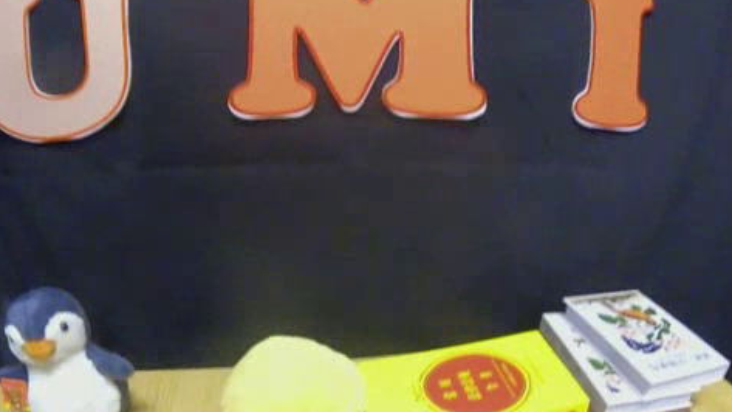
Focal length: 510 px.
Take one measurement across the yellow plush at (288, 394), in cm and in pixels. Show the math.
True size ≈ 15.6 cm
Edge pixels: (226, 382), (363, 410)
Size in the image = sqrt((363 - 226)^2 + (410 - 382)^2) = 140 px
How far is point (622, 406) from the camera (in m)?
0.524
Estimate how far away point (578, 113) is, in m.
0.681
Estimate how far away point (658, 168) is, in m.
0.726
